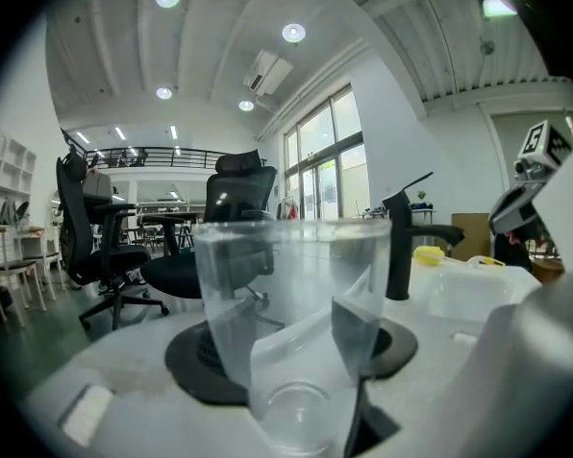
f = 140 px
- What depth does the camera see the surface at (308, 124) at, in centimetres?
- About 424.9 cm.
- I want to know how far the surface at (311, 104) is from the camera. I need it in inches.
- About 142.2 in.
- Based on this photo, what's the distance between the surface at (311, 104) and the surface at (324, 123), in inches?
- About 32.4 in.
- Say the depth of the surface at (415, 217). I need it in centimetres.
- About 169.8 cm.
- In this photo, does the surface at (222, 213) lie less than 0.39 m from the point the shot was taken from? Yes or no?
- No.
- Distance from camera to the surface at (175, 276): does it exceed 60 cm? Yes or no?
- No.
